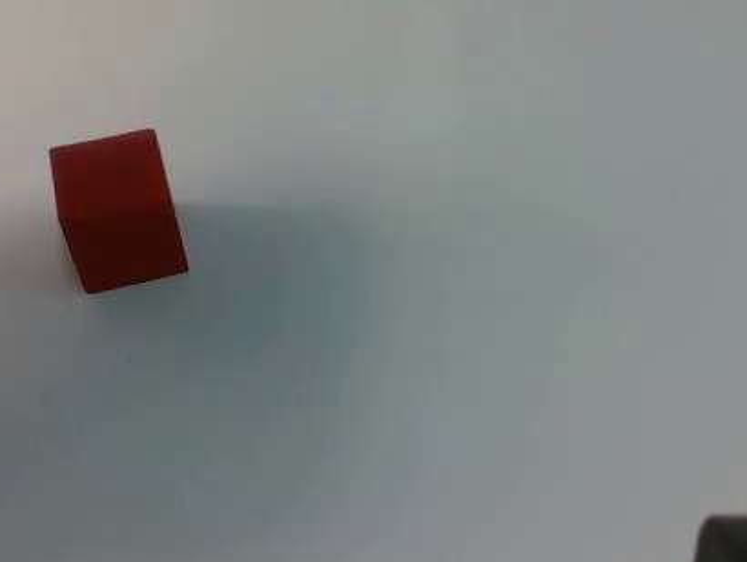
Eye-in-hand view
the cube @ [117, 208] breadth: 4.8 centimeters
lens-to-desk @ [532, 190] distance: 54.2 centimeters
object length the cube @ [117, 208]: 6.7 centimeters
the cube @ [117, 208] depth: 48.0 centimeters
the cube @ [117, 208] to the desk @ [532, 190] straight line: 20.0 centimeters
